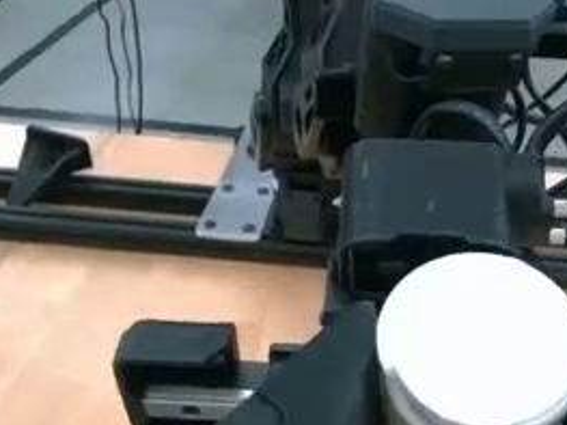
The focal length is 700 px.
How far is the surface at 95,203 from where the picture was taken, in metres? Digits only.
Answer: 0.608
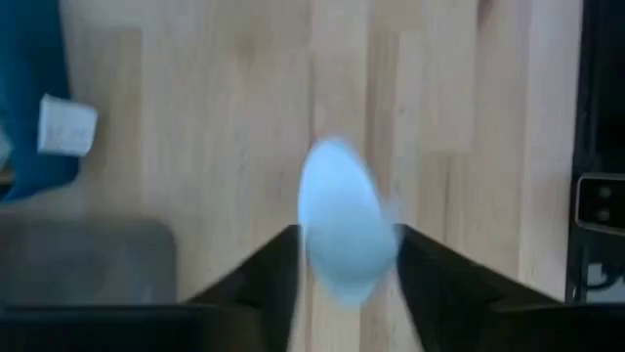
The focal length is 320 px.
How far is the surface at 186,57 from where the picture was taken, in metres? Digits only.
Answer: 0.258
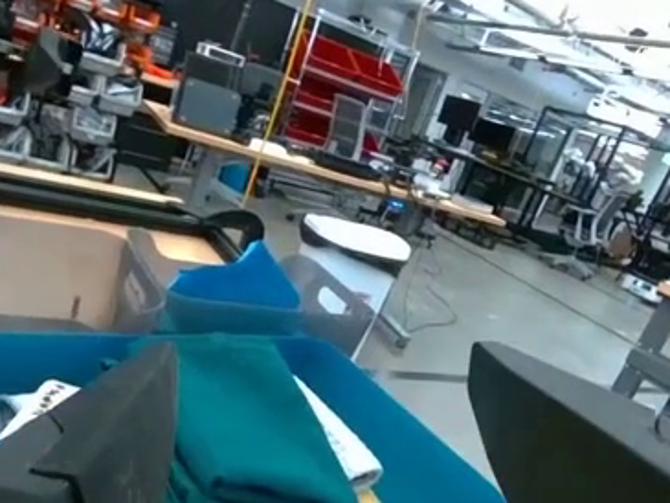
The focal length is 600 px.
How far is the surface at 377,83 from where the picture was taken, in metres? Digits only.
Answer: 5.033
